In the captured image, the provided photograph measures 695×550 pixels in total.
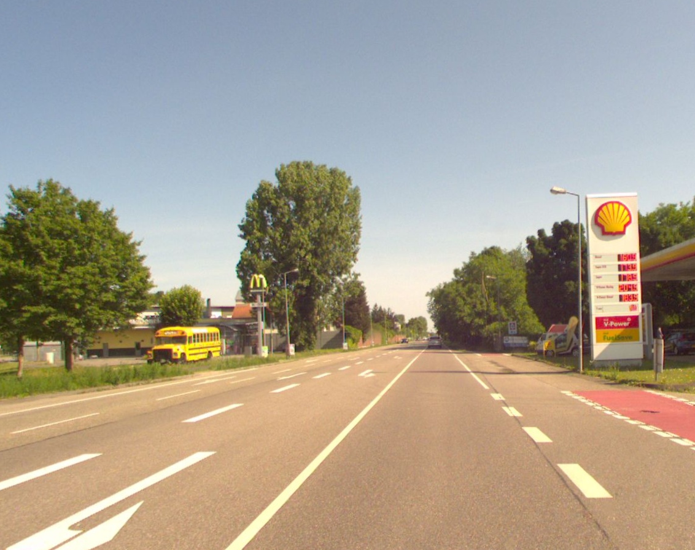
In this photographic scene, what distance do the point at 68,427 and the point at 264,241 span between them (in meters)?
70.6

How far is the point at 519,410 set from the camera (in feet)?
37.4

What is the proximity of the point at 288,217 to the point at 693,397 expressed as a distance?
69.7 m

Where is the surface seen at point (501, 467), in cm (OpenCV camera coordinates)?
(176, 214, 637)

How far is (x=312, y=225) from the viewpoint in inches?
3086

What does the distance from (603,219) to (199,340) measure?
32.9m

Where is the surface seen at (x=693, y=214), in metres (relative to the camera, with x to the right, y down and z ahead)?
(33.69, -5.94, 53.96)

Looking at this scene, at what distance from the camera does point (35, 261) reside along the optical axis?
3073 centimetres

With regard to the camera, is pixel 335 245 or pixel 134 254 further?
pixel 335 245

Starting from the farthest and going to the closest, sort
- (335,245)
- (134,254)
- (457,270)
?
(335,245) > (457,270) > (134,254)

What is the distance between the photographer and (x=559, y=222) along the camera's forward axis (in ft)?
175

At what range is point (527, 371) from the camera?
2420cm

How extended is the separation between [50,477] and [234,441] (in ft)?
8.05

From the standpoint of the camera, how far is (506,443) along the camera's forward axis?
782 centimetres

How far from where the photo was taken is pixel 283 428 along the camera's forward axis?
1013cm

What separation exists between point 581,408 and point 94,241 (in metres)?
27.6

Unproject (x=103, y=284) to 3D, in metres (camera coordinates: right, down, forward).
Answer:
(-11.20, 0.59, 30.65)

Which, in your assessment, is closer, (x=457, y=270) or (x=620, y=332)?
(x=620, y=332)

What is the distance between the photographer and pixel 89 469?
7.45m

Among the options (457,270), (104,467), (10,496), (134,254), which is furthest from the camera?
(457,270)

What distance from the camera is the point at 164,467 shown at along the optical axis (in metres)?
7.33

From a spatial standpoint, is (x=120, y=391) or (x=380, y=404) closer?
(x=380, y=404)

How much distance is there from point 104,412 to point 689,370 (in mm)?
18346
